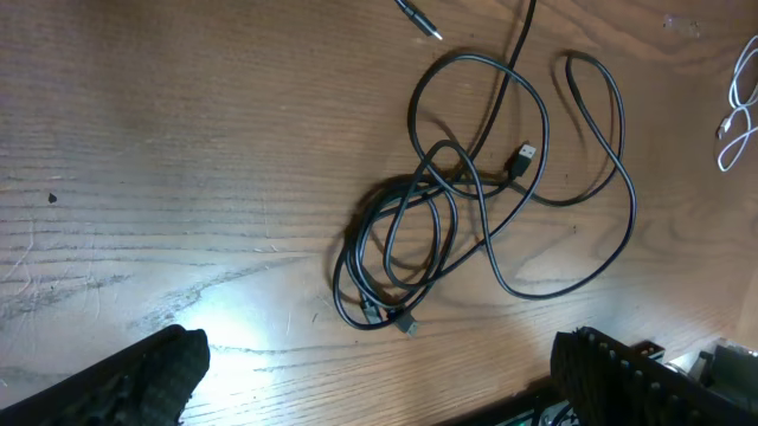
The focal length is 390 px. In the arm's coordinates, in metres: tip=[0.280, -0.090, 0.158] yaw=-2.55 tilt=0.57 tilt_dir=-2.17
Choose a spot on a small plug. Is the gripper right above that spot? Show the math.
Small plug: at (519, 161)
Where the gripper would land: (239, 206)
Offset right in the picture ≈ 0.232 m
Offset up in the picture ≈ 0.017 m
Picture right, in the arm's axes = (cos(yaw), sin(yaw)) = (cos(-2.55), sin(-2.55)) = (-0.830, -0.558)
Picture up, in the arm's axes = (-sin(yaw), cos(yaw)) = (0.558, -0.830)
Move = offset right · picture right + offset up · picture up = 0.232 · (-0.830, -0.558) + 0.017 · (0.558, -0.830) = (-0.183, -0.144) m
Goal = tip + move = (0.280, -0.090) + (-0.183, -0.144) = (0.097, -0.234) m
Distance to move = √((-0.183)² + (-0.144)²) = 0.233 m
Lined up (within 0.02 m)? 0.233 ≥ 0.02, so no
